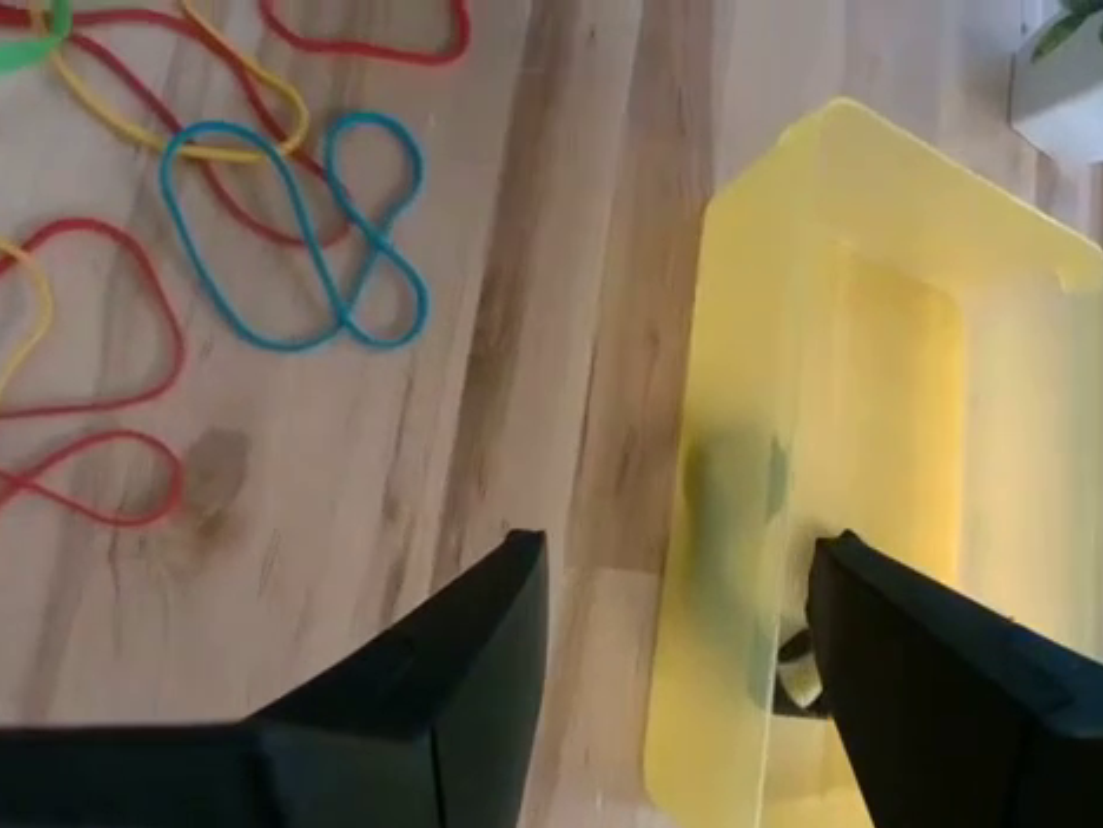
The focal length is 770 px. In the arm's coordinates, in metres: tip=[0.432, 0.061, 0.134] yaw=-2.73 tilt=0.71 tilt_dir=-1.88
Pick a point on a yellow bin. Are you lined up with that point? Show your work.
Yellow bin: at (901, 392)
Going straight down, the gripper lands at: (420, 546)
Error right in the picture ≈ 0.222 m
Error up in the picture ≈ 0.070 m
Picture right, in the arm's axes = (cos(yaw), sin(yaw)) = (cos(-2.73), sin(-2.73)) = (-0.916, -0.400)
Picture up, in the arm's axes = (-sin(yaw), cos(yaw)) = (0.400, -0.916)
Move = error right × picture right + error up × picture up = 0.222 × (-0.916, -0.400) + 0.070 × (0.400, -0.916) = (-0.175, -0.153) m
Target = tip + move = (0.432, 0.061) + (-0.175, -0.153) = (0.257, -0.092) m
Length of the move = √((-0.175)² + (-0.153)²) = 0.232 m
Lined up (within 0.02 m)? 0.232 ≥ 0.02, so no
